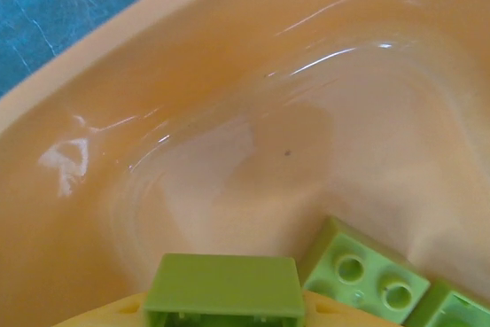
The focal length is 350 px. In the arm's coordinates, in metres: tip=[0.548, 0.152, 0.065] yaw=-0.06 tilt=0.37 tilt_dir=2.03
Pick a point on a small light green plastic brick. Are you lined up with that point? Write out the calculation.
Small light green plastic brick: pixel (242, 298)
Spot straight below the gripper: (230, 308)
Offset right in the image ~ 0.006 m
Offset up in the image ~ 0.014 m
Image right, in the arm's axes = (cos(yaw), sin(yaw)) = (cos(-0.06), sin(-0.06)) = (0.998, -0.060)
Image up, in the arm's axes = (-sin(yaw), cos(yaw)) = (0.060, 0.998)
Move = offset right * image right + offset up * image up = 0.006 * (0.998, -0.060) + 0.014 * (0.060, 0.998) = (0.007, 0.014) m
New position = tip + move = (0.548, 0.152) + (0.007, 0.014) = (0.555, 0.166) m
Distance to move = sqrt(0.007**2 + 0.014**2) = 0.016 m
Lined up (within 0.02 m)? 0.016 < 0.02, so yes
